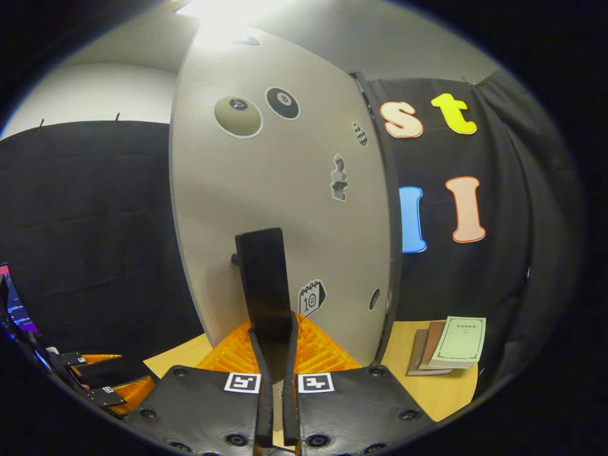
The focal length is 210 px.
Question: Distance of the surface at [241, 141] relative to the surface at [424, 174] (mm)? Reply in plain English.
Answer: About 797 millimeters apart.

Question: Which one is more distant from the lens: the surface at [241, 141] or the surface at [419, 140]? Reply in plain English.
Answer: My answer is the surface at [419, 140].

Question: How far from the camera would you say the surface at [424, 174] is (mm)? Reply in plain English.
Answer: About 695 millimeters from the camera.

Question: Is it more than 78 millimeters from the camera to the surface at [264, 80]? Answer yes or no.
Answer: yes

